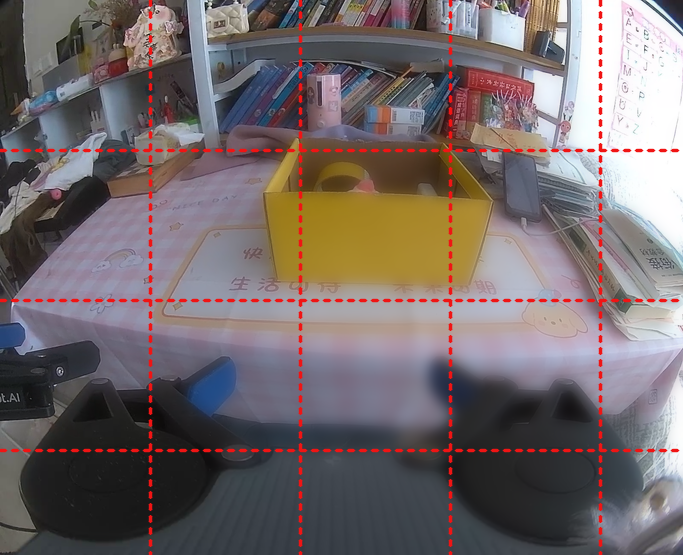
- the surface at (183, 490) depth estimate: 4 centimetres
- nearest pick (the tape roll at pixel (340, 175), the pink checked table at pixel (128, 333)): The pink checked table
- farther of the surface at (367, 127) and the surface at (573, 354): The surface at (367, 127)
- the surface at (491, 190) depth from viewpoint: 55 centimetres
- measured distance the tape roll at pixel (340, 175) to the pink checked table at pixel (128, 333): 35 centimetres
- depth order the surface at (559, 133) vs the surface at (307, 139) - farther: The surface at (559, 133)
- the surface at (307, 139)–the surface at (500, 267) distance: 34 centimetres
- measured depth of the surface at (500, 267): 40 centimetres
